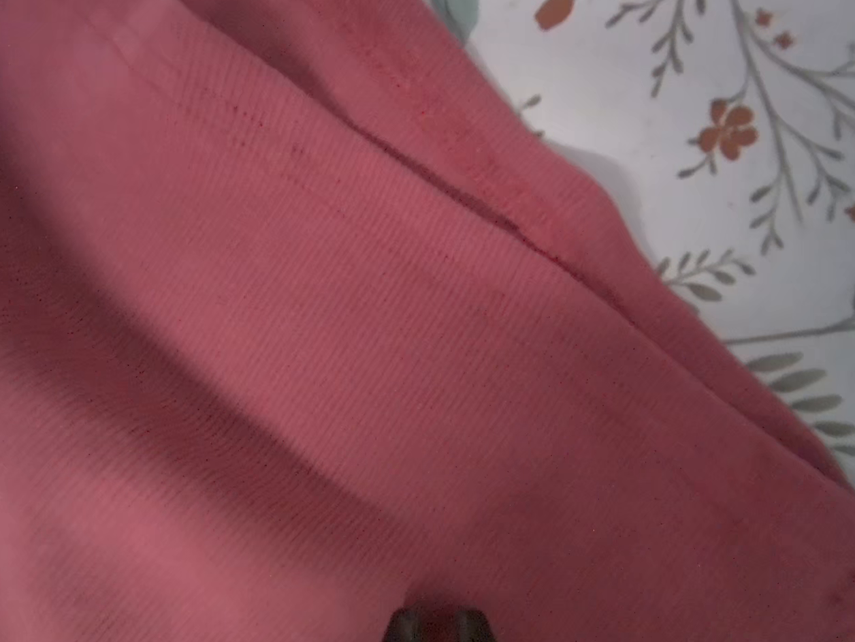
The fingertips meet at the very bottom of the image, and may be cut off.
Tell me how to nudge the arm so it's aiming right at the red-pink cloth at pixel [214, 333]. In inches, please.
Left by 1.9 inches / up by 2.0 inches
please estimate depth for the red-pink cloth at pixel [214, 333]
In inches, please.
Around 3.9 inches
